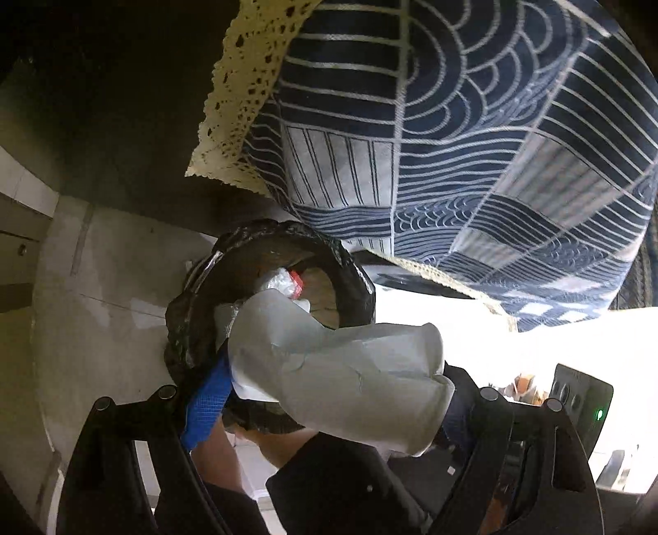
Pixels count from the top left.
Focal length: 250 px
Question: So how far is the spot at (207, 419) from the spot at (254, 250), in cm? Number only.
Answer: 23.3

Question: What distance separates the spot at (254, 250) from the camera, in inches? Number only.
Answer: 11.2

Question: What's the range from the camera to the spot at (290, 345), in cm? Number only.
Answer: 8.6

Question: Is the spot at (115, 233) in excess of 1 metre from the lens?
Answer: no

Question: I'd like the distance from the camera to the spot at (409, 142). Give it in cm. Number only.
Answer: 9.1

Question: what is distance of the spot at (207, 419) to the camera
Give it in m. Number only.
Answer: 0.069

